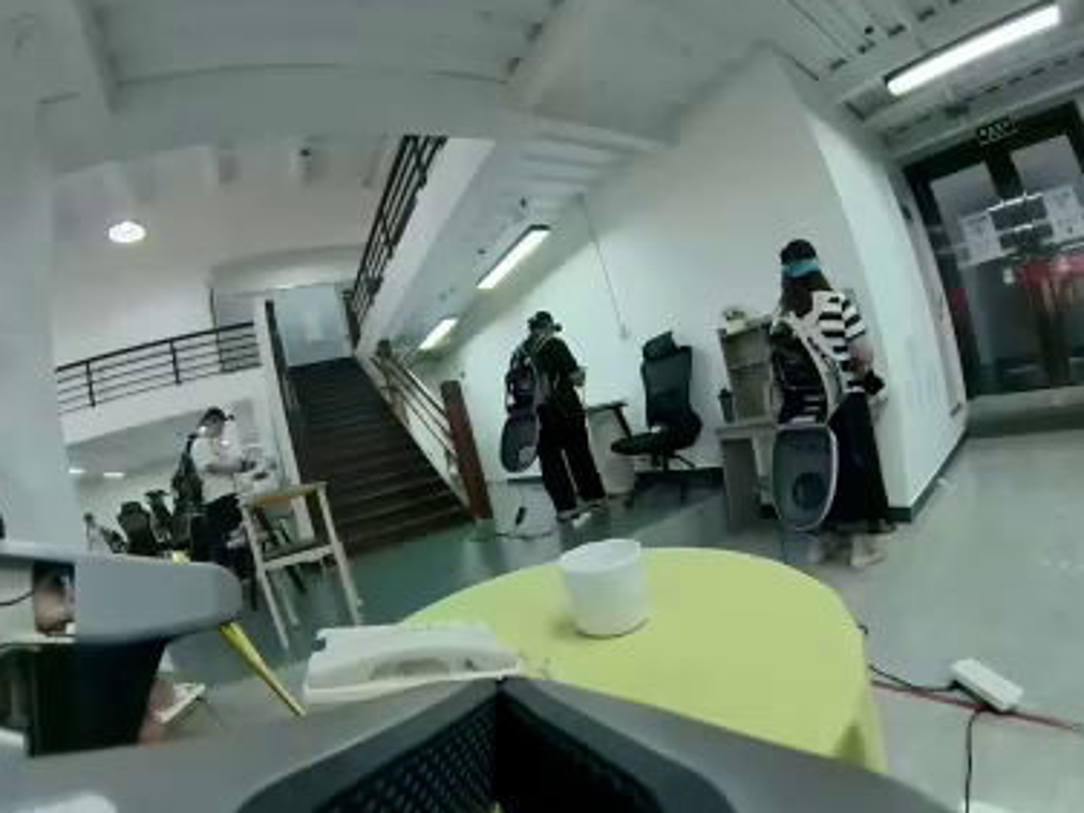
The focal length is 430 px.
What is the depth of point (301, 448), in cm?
345.1
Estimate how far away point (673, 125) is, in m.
2.603
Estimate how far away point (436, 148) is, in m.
3.264
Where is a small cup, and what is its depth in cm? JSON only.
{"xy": [603, 586], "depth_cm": 49.1}
